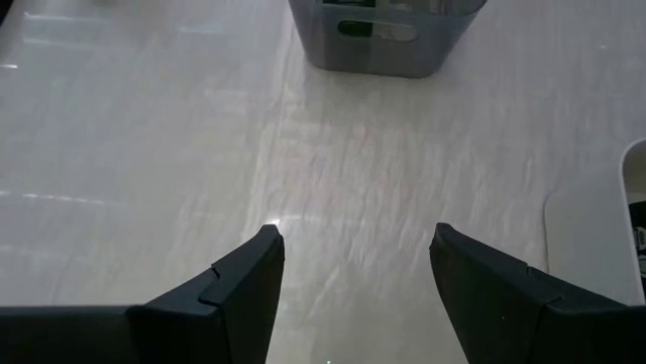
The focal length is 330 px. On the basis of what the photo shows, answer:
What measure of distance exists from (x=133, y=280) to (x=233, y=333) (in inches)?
9.02

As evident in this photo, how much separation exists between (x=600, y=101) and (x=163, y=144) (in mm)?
375

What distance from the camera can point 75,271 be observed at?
251 millimetres

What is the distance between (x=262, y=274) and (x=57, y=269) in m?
0.263

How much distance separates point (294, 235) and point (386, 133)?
0.370ft

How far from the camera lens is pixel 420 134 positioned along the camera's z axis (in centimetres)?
27.3

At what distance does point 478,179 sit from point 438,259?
0.186 metres

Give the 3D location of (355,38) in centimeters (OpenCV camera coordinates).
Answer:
(2.2, -10.8, 24.2)

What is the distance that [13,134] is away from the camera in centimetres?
28.6

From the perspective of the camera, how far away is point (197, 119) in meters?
0.284

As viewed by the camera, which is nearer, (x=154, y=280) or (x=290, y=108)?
(x=154, y=280)

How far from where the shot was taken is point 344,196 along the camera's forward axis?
0.261 meters

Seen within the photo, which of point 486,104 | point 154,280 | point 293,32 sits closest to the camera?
point 154,280

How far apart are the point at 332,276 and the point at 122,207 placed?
7.04 inches

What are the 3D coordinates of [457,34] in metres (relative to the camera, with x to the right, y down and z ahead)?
(0.092, -0.105, 0.227)

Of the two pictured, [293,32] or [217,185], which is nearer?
[217,185]

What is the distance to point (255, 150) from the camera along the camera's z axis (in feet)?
0.901

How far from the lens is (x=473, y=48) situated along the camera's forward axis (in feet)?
0.968

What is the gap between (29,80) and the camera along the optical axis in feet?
0.988

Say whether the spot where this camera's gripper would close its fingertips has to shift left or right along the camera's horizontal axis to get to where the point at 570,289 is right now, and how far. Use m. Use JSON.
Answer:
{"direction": "right", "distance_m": 0.038}

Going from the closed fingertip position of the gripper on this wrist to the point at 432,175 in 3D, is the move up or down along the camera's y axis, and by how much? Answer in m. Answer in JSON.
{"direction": "up", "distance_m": 0.027}

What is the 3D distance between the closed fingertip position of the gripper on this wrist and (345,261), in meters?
0.143

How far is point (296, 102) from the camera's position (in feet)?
0.939

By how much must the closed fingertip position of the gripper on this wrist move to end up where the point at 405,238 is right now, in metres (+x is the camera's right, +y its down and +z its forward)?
(0.051, 0.021, 0.140)

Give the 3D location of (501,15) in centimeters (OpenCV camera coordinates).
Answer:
(16.5, -15.9, 30.4)

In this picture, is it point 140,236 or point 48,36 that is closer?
point 140,236

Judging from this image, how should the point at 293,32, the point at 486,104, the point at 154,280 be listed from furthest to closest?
1. the point at 293,32
2. the point at 486,104
3. the point at 154,280
